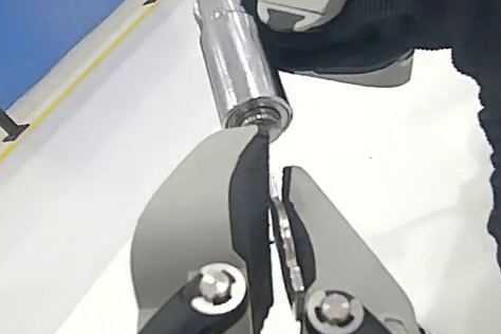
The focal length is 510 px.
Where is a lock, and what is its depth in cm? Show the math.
Position in the image: (241, 65)
Edge pixels: (208, 77), (264, 54)
Span in pixels = √((264 − 208)² + (77 − 54)²) = 61 px
True span ≈ 1.7 cm
Depth = focal length × true span / span in pixels = 510 × 1.7 / 61 = 14.2 cm
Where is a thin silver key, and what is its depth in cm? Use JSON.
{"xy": [281, 236], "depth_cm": 11.8}
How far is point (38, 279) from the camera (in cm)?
176.8
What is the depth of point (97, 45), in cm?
338.1
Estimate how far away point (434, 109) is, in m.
0.52
